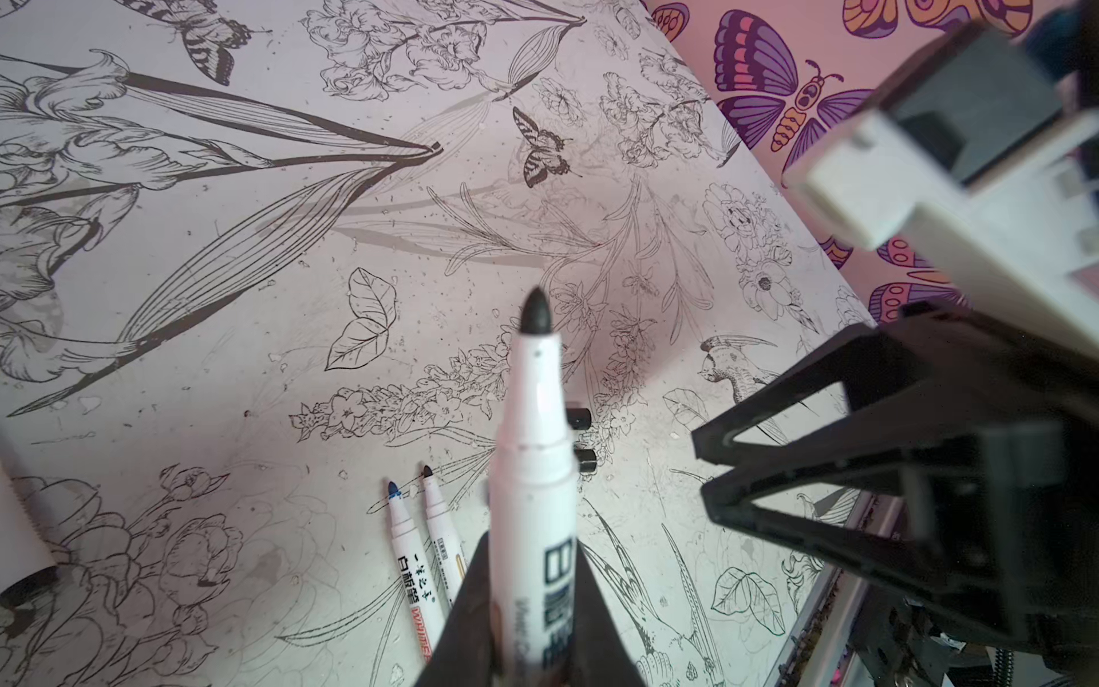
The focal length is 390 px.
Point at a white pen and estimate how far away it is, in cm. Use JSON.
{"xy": [517, 549], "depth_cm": 5.7}
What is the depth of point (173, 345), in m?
0.192
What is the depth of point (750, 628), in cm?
26.1
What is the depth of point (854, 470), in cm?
11.6
